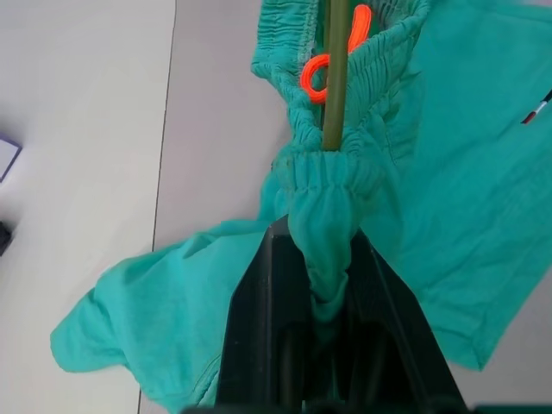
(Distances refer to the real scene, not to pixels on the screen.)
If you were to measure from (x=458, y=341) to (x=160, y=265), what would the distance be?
198 mm

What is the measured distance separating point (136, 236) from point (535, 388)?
0.982ft

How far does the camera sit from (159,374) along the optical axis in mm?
218

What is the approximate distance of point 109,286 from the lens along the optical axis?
0.806 feet

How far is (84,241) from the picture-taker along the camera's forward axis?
316mm

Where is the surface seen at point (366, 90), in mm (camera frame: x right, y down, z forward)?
(29, -38, 108)

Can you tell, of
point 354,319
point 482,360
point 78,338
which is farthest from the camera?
point 78,338

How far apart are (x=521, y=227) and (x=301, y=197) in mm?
208

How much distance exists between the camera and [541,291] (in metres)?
0.20

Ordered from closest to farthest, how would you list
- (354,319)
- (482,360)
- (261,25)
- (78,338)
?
(354,319), (261,25), (482,360), (78,338)

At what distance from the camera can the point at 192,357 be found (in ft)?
0.70

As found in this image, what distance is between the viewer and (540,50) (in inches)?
9.05

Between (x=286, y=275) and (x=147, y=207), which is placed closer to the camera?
(x=286, y=275)

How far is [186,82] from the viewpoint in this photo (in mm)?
330

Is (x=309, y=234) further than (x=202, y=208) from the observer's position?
No

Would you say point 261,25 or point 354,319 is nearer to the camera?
point 354,319

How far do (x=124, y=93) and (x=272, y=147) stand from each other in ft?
0.62

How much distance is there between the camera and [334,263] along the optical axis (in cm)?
6.4

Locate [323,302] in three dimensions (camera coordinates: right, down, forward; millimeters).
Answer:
(9, 17, 64)

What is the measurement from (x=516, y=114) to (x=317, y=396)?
24.4 centimetres

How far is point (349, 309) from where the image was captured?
0.204 ft

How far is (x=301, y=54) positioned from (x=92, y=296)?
241mm

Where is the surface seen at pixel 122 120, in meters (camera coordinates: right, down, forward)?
(-0.156, -0.092, 0.344)
